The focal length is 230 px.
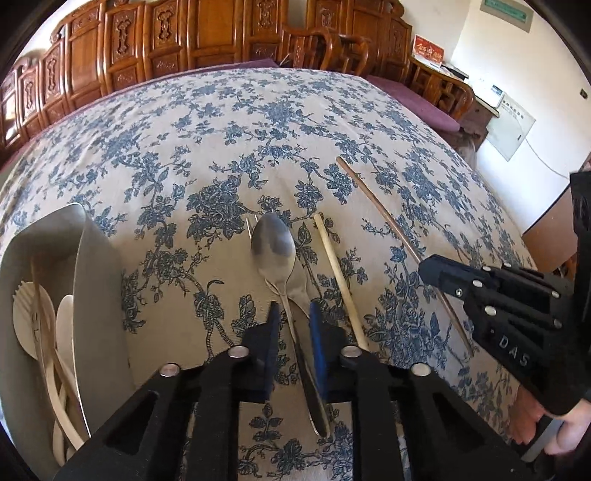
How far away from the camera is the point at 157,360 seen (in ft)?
0.355

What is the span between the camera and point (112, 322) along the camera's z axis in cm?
9.9

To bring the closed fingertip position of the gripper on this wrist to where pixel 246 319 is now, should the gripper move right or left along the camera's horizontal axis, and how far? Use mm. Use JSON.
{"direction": "left", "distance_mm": 30}

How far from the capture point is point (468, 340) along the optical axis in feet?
0.459

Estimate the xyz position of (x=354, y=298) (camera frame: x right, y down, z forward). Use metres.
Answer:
(0.040, 0.032, 0.149)

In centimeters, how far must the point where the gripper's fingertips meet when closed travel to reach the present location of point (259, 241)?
4.9

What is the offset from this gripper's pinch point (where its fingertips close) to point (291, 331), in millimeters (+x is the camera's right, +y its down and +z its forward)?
(-2, 13, 2)

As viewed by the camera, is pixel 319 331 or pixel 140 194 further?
pixel 140 194

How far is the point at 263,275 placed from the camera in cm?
14.5

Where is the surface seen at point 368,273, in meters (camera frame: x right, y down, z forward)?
(0.054, 0.016, 0.161)

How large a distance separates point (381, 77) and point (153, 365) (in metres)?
1.542

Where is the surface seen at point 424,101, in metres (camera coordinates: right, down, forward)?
(0.654, -0.754, 0.820)

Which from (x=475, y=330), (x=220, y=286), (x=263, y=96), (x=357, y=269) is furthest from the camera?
(x=263, y=96)

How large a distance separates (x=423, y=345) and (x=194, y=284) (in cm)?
16.6

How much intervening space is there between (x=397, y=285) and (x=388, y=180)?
126 millimetres

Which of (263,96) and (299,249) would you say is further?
(263,96)

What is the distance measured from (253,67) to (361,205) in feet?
3.161

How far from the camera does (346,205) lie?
19.3 centimetres

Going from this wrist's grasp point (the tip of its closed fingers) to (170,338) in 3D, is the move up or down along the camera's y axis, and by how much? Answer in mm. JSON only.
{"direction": "down", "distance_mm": 18}

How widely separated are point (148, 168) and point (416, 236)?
27.5 cm

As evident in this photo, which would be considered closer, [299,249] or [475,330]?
[475,330]

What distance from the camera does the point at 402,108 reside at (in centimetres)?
39.3

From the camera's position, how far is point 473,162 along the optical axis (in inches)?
46.41

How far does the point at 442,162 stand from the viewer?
0.283 meters

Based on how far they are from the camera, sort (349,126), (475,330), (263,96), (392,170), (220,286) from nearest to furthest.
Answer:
(475,330), (220,286), (392,170), (349,126), (263,96)

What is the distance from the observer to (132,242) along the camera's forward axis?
145 mm

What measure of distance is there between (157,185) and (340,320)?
195 millimetres
